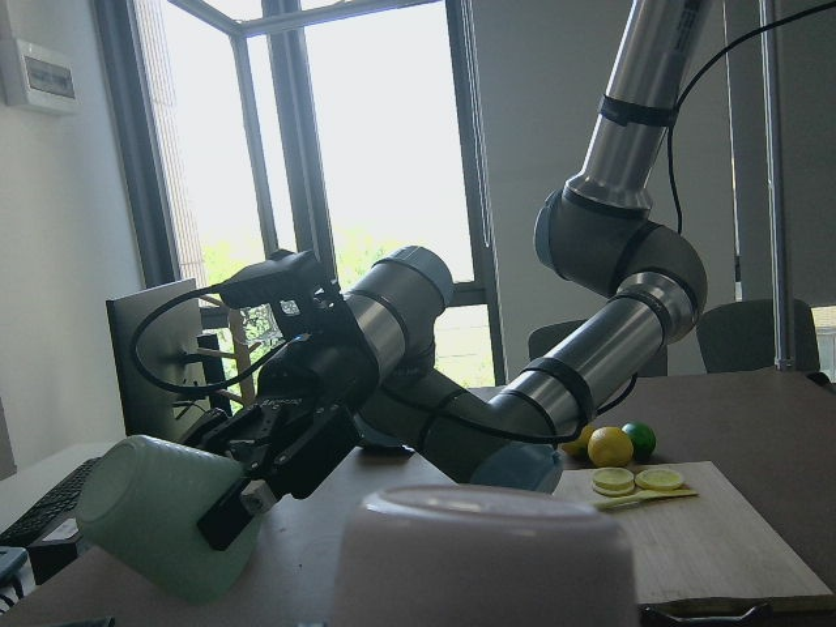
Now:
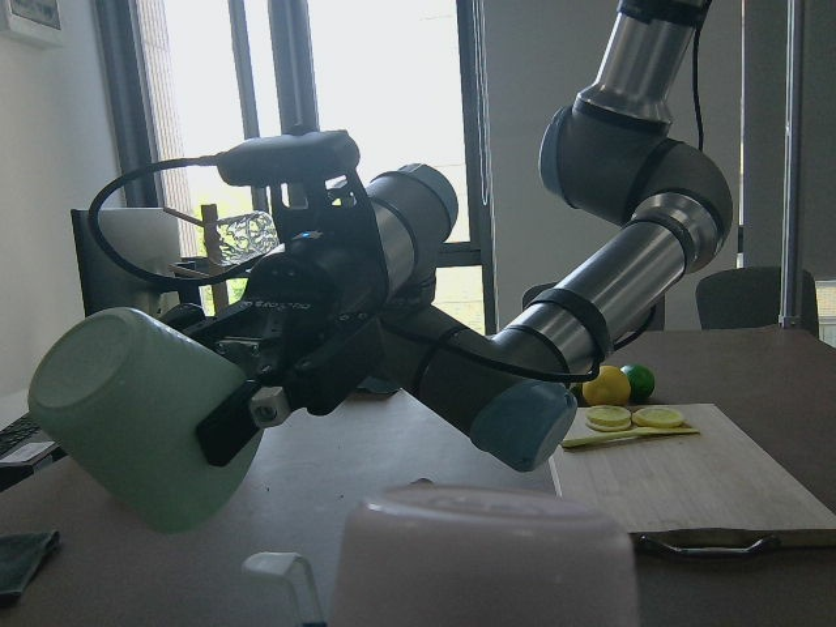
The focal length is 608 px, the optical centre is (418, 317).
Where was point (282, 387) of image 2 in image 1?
moved
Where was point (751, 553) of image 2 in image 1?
[746, 620]
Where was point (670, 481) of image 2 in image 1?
[671, 548]
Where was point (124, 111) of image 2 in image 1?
[136, 170]
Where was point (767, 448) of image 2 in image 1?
[761, 509]
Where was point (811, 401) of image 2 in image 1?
[804, 455]
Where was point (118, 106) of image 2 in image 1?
[130, 165]
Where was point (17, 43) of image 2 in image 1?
[34, 115]
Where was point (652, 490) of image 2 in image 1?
[654, 558]
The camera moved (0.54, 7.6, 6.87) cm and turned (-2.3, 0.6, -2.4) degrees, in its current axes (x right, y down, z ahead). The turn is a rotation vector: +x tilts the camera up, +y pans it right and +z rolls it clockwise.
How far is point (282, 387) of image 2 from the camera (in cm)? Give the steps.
In image 1: it moved, so can't triangulate
Depth by eye ~ 27.1 cm
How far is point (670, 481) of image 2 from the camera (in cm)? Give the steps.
In image 1: (671, 548)
Lens distortion: small
Without the rotation = (671, 548) rotated by (2.3, -0.6, 2.4) degrees = (651, 530)
Disparity in y = 530 - 481 = 49 px
Pixels from centre = 530 - 317 = 213 px
Depth = (focal length * move down - pixels from centre * move ahead) / disparity = (608 * 7.6 - 213 * 6.87) / 49 = (4620.8 - 1463.31) / 49 = 3157.49 / 49 = 64.4 cm
